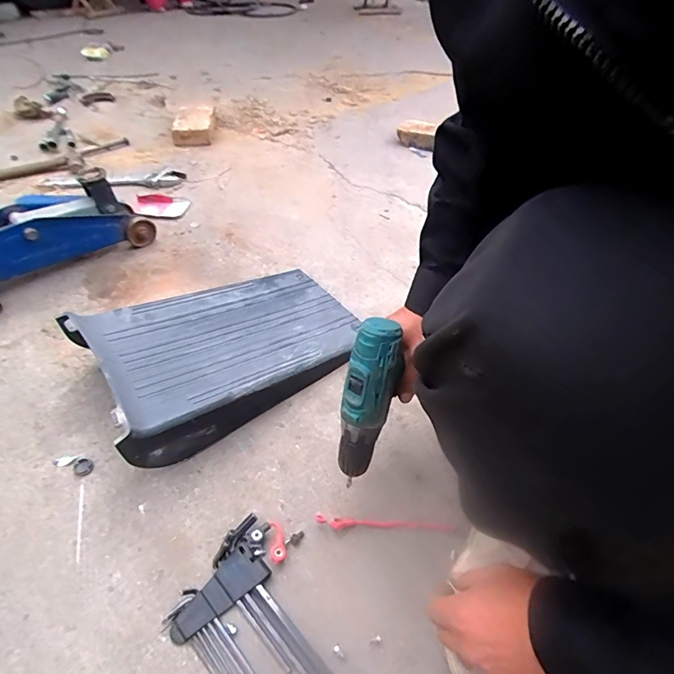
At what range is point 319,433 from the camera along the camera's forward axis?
1.992 ft

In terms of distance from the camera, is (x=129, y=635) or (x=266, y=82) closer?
(x=129, y=635)

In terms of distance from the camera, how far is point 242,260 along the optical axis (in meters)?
0.888

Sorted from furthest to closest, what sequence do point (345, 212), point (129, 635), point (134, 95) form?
point (134, 95) → point (345, 212) → point (129, 635)

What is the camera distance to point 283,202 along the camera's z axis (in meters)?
1.056

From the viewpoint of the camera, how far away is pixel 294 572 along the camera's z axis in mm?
479

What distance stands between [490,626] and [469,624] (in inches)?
0.71

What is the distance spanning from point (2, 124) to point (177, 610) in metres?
1.697

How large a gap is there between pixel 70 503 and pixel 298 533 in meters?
0.288

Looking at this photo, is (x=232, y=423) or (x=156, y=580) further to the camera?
(x=232, y=423)

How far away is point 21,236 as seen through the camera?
0.739 meters

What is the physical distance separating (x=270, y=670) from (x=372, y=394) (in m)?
0.291

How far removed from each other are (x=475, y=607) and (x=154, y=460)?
0.396 metres

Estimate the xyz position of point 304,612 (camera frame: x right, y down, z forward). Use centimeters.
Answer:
(-3.5, 29.5, 45.5)

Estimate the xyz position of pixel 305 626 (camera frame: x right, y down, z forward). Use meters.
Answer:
(-0.033, 0.305, 0.447)

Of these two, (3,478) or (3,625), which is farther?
(3,478)

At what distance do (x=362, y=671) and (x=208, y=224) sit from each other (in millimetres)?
872

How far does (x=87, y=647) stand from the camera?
0.434 metres

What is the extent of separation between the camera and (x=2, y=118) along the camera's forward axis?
144.8 centimetres

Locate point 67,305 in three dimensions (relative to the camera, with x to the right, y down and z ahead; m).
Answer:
(-0.493, -0.057, 0.778)

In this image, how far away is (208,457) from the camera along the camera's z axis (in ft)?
1.892

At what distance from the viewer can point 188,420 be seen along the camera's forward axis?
0.534 m

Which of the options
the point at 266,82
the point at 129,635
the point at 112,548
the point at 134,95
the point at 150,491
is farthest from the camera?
the point at 266,82
